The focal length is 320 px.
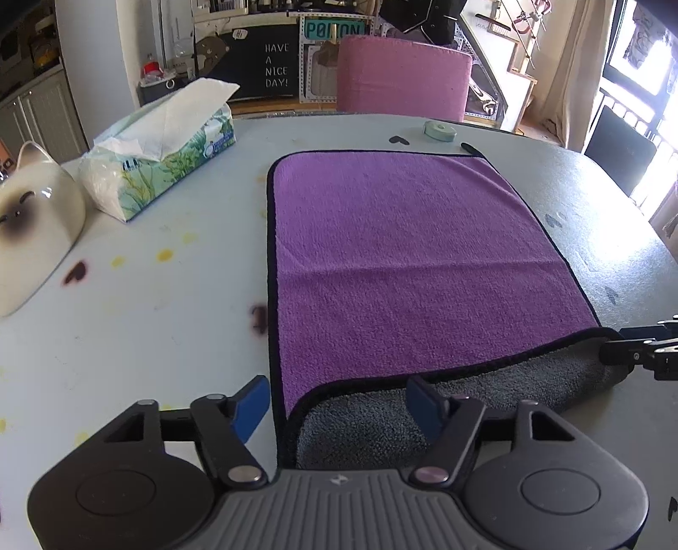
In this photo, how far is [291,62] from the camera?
4.554 ft

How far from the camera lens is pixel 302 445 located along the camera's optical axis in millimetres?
148

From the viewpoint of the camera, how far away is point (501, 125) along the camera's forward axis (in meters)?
1.790

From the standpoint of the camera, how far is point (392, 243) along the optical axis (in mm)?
253

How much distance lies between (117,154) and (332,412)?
0.285 metres

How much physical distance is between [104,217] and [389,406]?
330 mm

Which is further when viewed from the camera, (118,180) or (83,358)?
(118,180)

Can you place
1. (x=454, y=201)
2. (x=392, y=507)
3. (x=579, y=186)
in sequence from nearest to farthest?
(x=392, y=507) < (x=454, y=201) < (x=579, y=186)

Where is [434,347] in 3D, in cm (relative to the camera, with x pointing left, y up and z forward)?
(-6.5, -2.6, 20.3)

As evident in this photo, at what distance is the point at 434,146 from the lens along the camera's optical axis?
0.375m

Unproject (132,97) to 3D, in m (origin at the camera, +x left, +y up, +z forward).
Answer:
(1.221, 1.256, 1.261)

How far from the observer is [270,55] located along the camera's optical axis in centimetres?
133.2

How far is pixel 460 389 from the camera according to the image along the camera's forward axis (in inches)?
6.97

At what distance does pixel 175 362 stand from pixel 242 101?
1952 millimetres

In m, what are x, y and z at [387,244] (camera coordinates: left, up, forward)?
(-0.041, 0.052, 0.252)

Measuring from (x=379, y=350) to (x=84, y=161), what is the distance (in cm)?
32.4

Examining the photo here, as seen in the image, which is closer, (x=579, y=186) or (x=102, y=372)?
(x=102, y=372)

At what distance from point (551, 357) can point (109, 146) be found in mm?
421

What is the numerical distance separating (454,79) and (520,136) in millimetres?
1327

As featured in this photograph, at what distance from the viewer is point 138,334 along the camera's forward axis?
19.4 centimetres

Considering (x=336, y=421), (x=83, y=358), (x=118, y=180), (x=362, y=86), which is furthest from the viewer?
(x=362, y=86)

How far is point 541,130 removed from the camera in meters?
2.006
